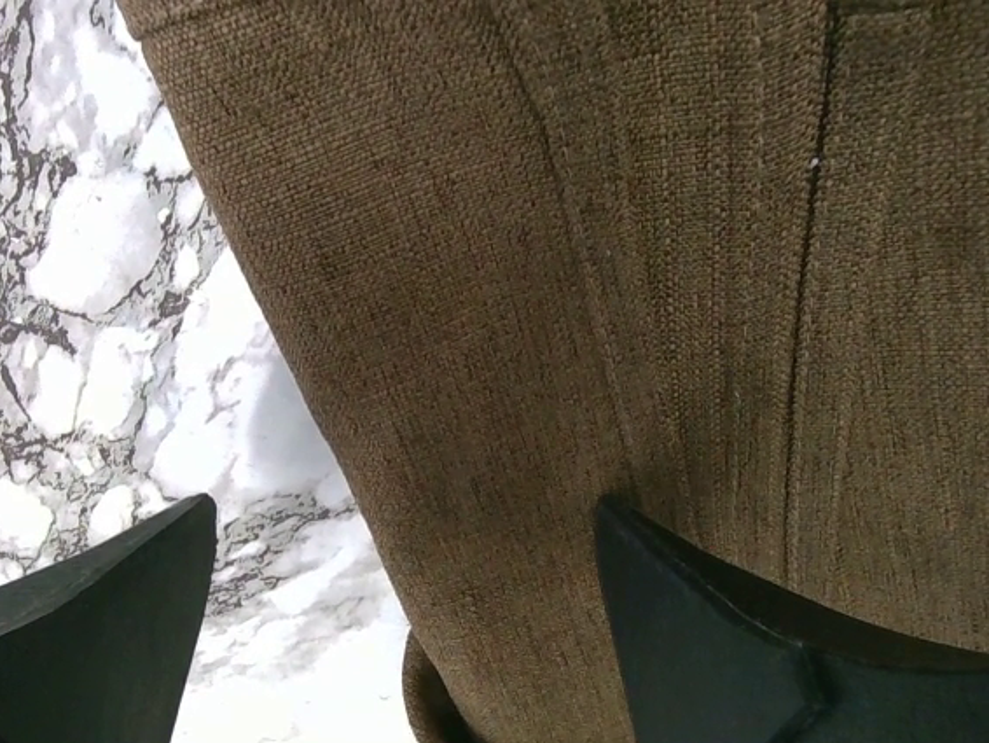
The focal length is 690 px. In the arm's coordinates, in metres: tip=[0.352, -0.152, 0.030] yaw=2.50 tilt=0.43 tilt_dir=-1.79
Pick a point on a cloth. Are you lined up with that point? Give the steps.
Cloth: pixel (649, 252)
Spot straight below the gripper: (404, 514)
Offset right in the picture ~ 0.043 m
Offset up in the picture ~ 0.058 m
Picture right, in the arm's axes = (cos(yaw), sin(yaw)) = (cos(2.50), sin(2.50)) = (-0.801, 0.598)
Picture up, in the arm's axes = (-sin(yaw), cos(yaw)) = (-0.598, -0.801)
Move = offset right * picture right + offset up * picture up = 0.043 * (-0.801, 0.598) + 0.058 * (-0.598, -0.801) = (-0.069, -0.021) m
New position = tip + move = (0.352, -0.152) + (-0.069, -0.021) = (0.283, -0.173) m
Length of the move = sqrt((-0.069)**2 + (-0.021)**2) = 0.072 m
Lined up (within 0.02 m)? 0.072 >= 0.02, so no
